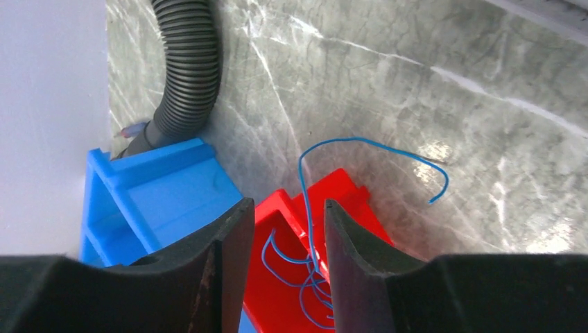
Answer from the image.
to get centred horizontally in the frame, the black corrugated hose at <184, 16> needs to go right.
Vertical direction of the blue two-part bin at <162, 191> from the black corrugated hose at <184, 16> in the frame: down
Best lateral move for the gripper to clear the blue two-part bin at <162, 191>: right.
